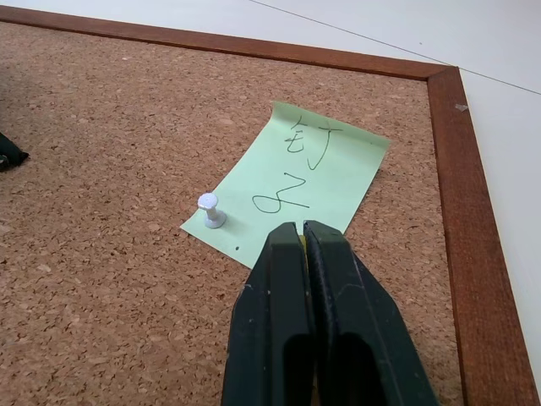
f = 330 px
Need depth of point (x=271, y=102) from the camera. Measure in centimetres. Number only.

16.7

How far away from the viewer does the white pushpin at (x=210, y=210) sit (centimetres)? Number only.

11.0

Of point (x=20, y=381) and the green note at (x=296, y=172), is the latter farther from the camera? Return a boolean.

True

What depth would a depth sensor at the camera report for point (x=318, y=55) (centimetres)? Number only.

19.5

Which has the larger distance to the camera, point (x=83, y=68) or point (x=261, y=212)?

point (x=83, y=68)

